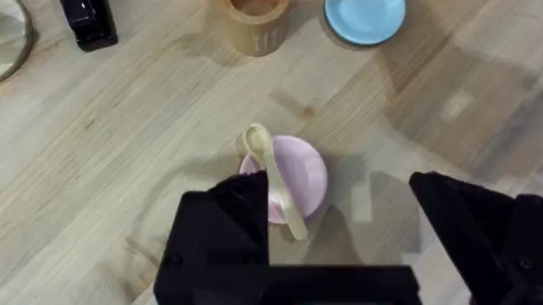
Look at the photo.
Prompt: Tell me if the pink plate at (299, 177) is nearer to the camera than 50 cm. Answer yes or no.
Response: yes

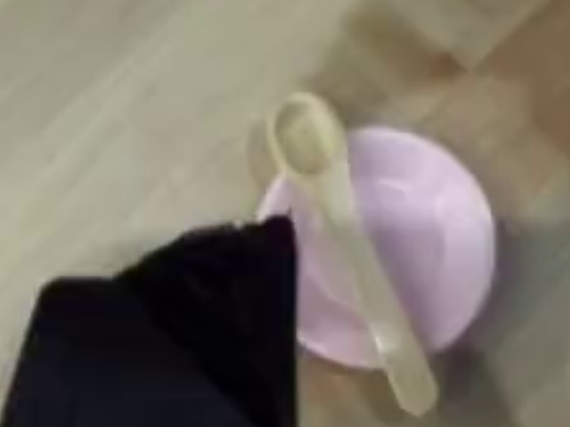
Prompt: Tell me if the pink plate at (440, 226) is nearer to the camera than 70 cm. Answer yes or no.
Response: yes

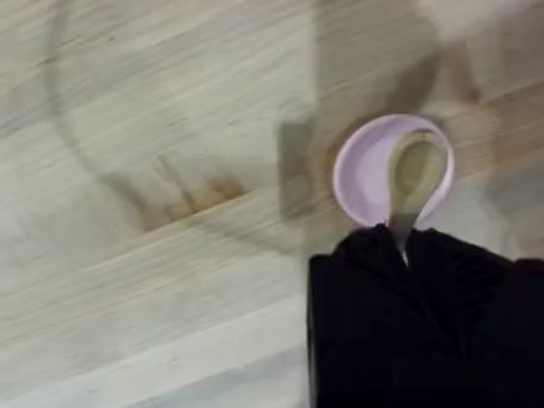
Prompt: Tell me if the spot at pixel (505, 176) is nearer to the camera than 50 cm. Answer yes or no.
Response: yes

